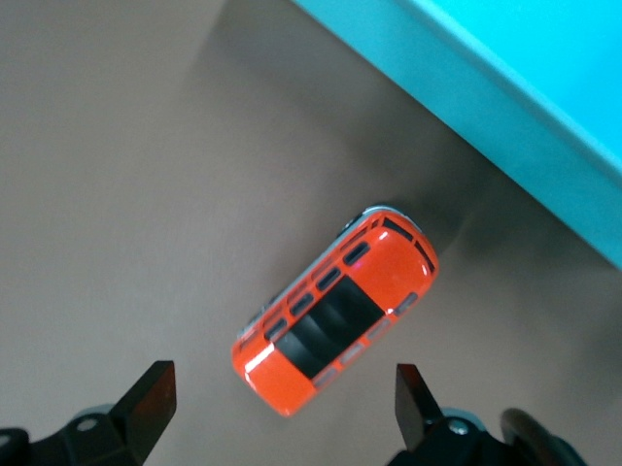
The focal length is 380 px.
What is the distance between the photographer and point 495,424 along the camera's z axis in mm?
241

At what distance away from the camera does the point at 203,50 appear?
227 mm

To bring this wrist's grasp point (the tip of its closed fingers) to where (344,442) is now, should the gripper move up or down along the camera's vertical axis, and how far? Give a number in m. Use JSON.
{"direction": "down", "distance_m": 0.078}

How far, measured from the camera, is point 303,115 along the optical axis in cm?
22.8

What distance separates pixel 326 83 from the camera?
226mm

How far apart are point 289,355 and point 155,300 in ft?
0.358

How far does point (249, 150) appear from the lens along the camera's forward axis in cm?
23.2

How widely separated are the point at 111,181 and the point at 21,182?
0.060 metres

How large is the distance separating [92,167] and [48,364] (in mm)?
137

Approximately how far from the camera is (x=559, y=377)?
237mm

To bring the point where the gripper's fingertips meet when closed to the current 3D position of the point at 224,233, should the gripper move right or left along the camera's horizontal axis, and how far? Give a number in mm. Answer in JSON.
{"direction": "left", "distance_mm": 45}

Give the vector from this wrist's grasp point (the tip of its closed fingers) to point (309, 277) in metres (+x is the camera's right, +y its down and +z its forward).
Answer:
(0.009, -0.038, 0.030)

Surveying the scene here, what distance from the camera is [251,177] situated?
0.765ft

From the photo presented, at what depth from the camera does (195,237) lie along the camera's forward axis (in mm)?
238

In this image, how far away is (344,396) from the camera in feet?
0.801

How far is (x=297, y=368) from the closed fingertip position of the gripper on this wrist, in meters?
0.024

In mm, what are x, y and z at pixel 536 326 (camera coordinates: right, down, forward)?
(140, 58, 234)

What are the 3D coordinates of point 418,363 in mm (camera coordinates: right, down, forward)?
(67, 83, 240)

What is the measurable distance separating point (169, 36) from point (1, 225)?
16.4cm

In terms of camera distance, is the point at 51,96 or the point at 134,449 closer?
the point at 134,449

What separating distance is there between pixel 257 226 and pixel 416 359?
132 millimetres

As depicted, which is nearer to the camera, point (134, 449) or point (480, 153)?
point (134, 449)

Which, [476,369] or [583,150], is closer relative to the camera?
[583,150]

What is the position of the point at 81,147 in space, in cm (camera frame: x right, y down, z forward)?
(-14.7, -5.5, 23.6)

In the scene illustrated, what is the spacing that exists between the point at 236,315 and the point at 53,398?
0.463 ft
